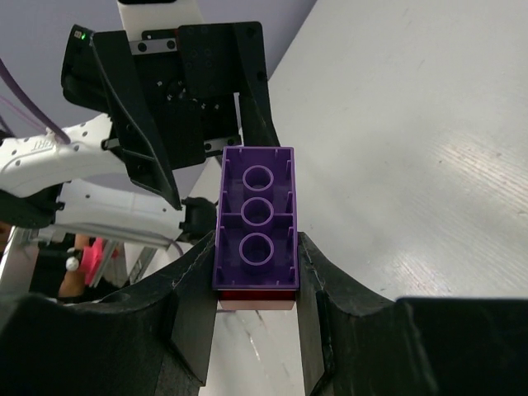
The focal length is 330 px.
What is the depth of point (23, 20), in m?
0.58
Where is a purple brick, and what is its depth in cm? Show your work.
Position in the image: (256, 257)
Opposite edges: (218, 218), (295, 218)
Apparent size = 295 − 218 = 77 px
True size ≈ 3.1 cm
Depth = focal length × true size ÷ apparent size = 330 × 3.1 ÷ 77 = 13.3 cm
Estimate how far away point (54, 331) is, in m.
0.04
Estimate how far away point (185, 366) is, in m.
0.08
